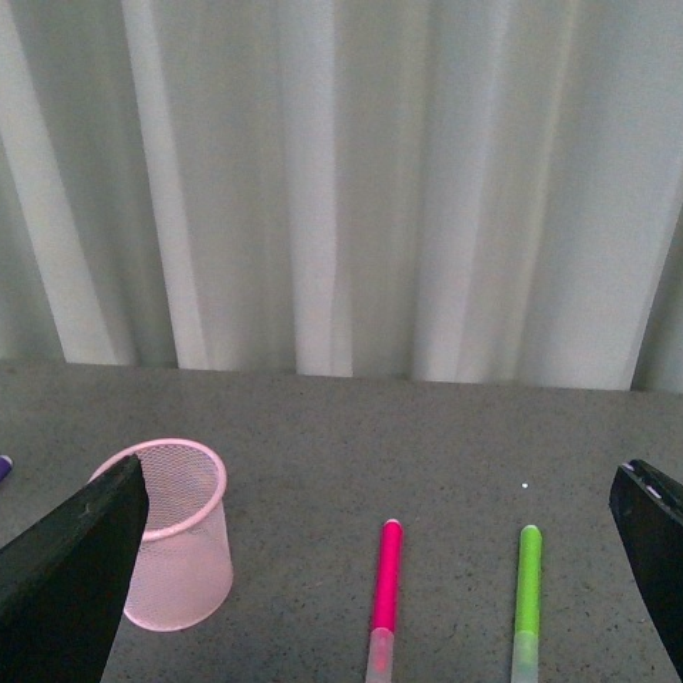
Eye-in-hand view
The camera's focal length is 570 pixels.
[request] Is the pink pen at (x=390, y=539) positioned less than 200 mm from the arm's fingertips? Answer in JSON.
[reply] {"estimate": false}
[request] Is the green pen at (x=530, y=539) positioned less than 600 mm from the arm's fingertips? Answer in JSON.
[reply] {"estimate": true}
